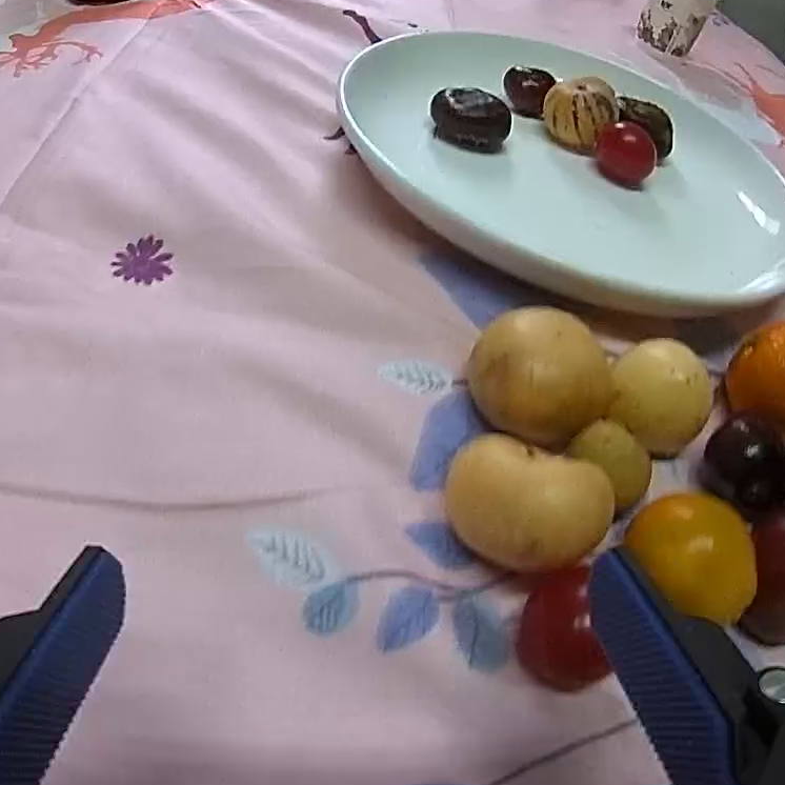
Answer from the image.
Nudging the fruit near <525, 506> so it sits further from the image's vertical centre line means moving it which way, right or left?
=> right
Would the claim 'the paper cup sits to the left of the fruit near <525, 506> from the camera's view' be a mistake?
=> yes
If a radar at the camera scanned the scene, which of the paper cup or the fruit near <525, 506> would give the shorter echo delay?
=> the fruit
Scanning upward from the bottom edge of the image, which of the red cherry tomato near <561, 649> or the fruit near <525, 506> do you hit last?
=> the fruit
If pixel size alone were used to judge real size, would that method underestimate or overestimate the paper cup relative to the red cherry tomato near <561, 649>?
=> underestimate
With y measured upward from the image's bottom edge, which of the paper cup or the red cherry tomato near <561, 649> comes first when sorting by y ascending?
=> the red cherry tomato
